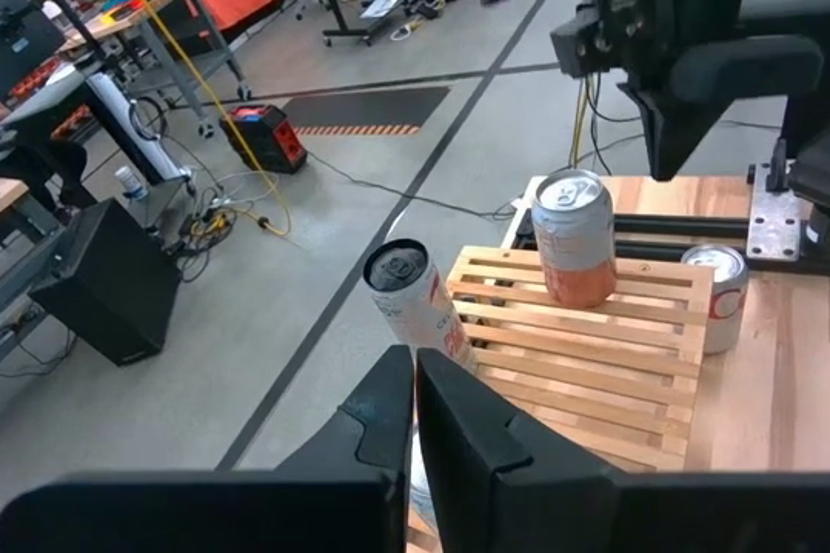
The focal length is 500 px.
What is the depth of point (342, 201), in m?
2.70
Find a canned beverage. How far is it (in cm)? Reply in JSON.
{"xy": [573, 201], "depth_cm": 40.9}
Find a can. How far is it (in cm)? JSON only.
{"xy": [724, 336], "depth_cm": 53.9}
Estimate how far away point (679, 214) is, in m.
0.72
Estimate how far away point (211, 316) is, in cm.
243.5
